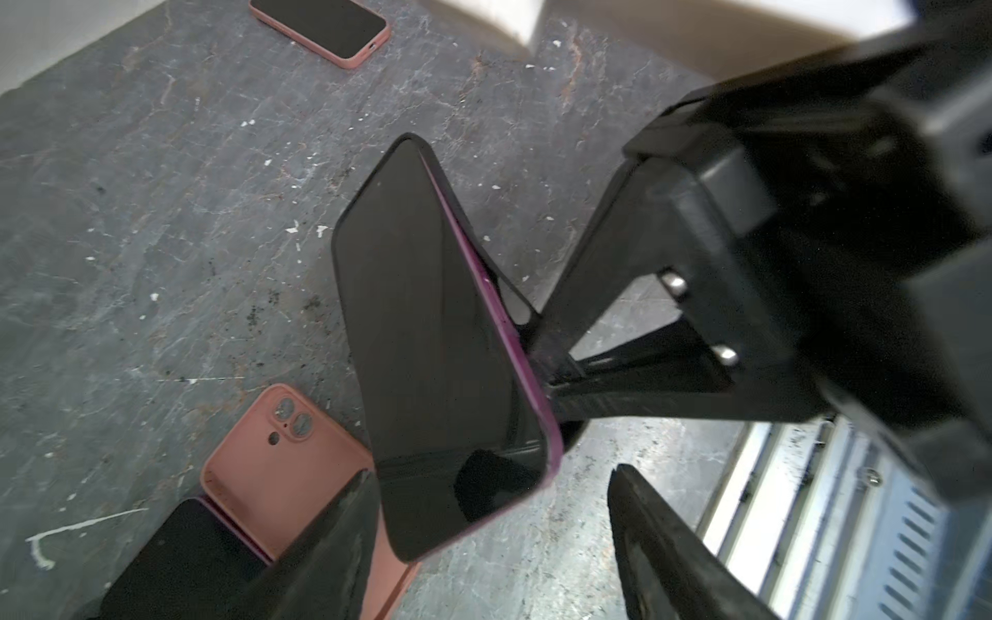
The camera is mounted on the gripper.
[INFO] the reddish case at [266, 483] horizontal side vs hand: left
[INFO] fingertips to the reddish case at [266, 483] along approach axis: 3.6 inches
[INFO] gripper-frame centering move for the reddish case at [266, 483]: left 5.9 inches, then down 4.7 inches
